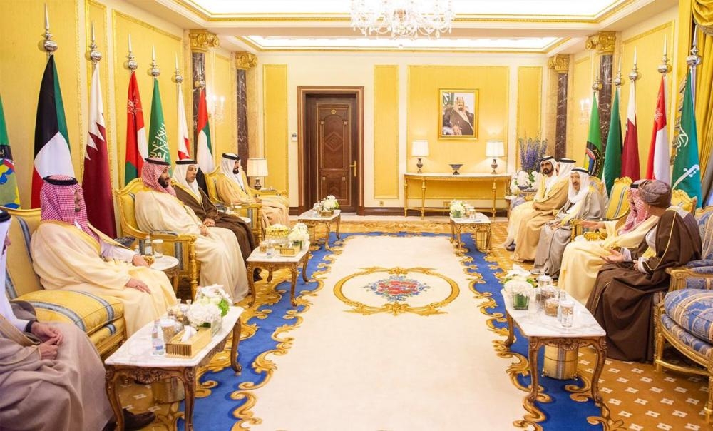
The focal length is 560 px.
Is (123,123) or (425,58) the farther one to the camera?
(425,58)

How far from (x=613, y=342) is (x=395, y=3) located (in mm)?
4239

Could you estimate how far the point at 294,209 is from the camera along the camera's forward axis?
13.2 m

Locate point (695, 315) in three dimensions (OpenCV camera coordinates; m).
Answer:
(2.35, 0.69, 3.90)

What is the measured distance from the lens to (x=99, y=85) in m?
6.21

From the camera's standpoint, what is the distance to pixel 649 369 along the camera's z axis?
4.47m

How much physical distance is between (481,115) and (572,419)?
32.3ft

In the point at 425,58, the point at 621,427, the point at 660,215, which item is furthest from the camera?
the point at 425,58

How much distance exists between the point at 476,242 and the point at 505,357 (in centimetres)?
462

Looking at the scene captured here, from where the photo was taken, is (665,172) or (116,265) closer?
(116,265)

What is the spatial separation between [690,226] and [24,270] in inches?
208

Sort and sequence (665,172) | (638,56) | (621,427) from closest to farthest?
(621,427) < (665,172) < (638,56)

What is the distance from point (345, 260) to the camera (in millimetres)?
8398

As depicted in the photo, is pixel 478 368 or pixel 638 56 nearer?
pixel 478 368

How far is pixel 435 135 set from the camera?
42.1ft

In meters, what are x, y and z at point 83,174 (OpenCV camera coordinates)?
(-3.09, -0.46, 6.38)

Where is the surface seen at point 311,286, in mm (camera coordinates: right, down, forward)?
(-556, 871, 6918)

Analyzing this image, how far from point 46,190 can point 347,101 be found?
916cm

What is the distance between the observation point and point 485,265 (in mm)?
8008

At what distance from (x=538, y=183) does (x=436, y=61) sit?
3.73 m

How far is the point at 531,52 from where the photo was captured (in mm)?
12352

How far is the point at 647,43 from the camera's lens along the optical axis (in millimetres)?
8367

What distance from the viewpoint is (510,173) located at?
12711mm
